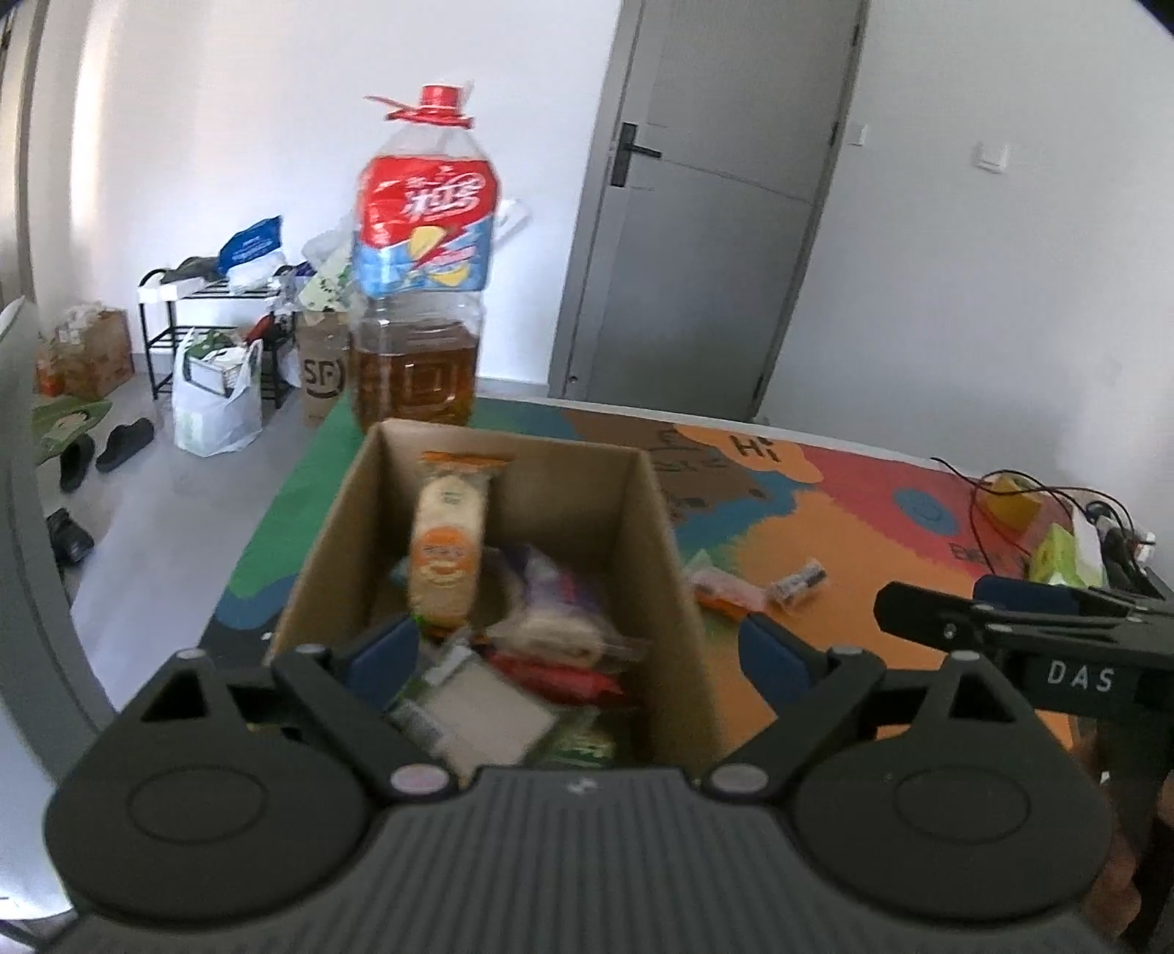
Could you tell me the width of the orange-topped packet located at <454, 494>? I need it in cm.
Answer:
3.7
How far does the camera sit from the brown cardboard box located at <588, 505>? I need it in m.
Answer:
0.329
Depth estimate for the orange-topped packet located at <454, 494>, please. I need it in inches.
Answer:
11.1
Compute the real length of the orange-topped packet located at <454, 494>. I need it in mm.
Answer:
92
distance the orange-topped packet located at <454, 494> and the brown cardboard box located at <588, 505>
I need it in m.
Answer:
0.085
